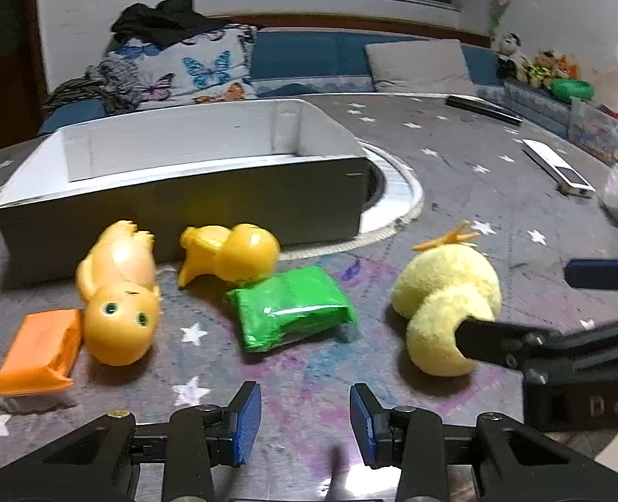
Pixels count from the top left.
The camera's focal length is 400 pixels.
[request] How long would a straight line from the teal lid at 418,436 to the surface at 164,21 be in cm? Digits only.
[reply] not in the image
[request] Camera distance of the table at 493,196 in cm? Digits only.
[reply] 40.3
